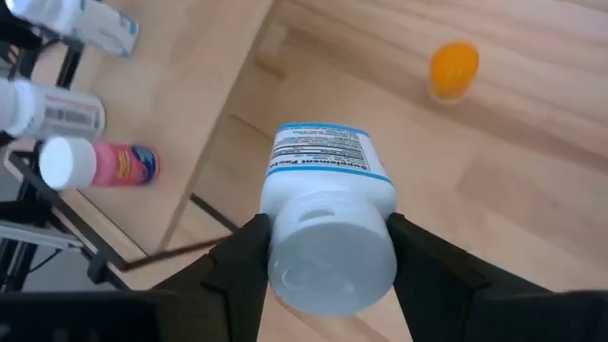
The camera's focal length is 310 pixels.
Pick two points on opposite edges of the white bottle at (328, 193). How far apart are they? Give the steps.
True size ~ 7.0 cm
Opposite edges: (328, 123), (328, 314)
Size in pixels = 314 - 123 = 191 px
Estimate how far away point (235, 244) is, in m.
0.08
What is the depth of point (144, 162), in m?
0.27
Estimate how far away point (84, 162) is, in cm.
22.3
